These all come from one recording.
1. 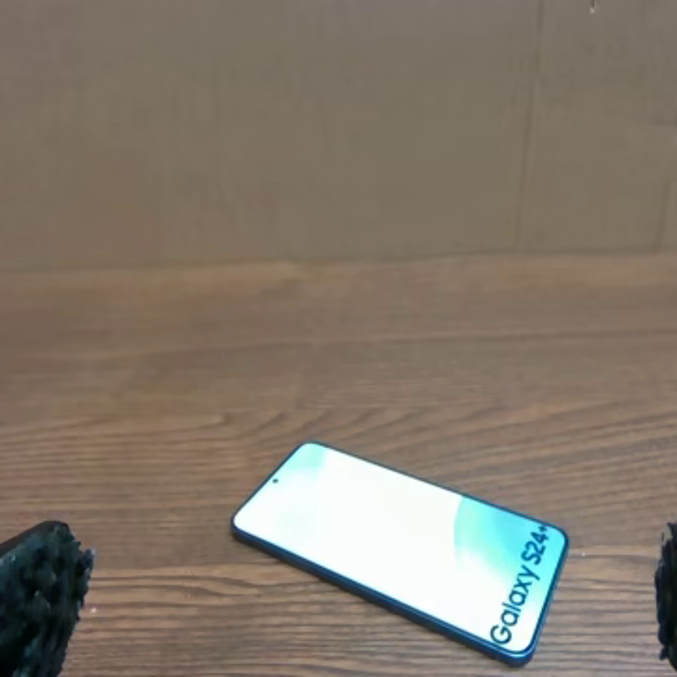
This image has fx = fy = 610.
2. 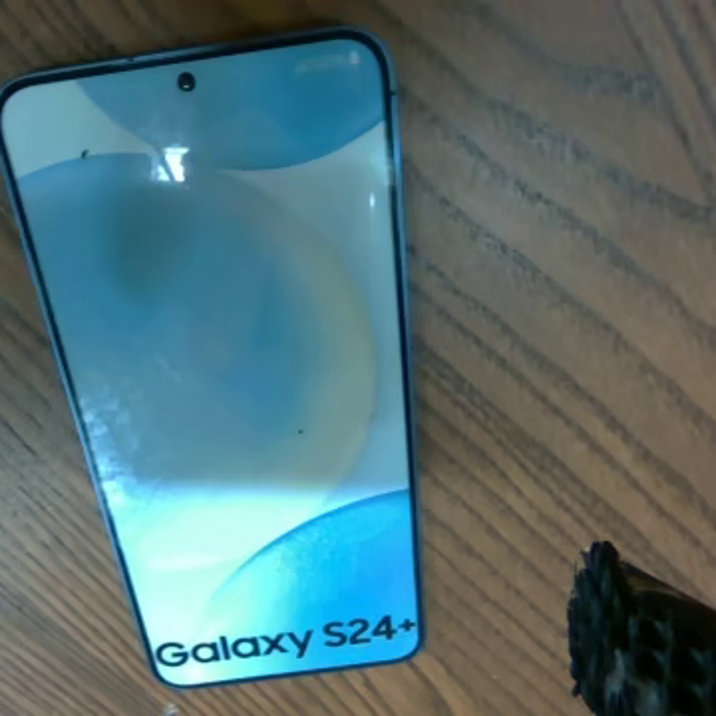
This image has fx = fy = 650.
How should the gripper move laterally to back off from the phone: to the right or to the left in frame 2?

Right

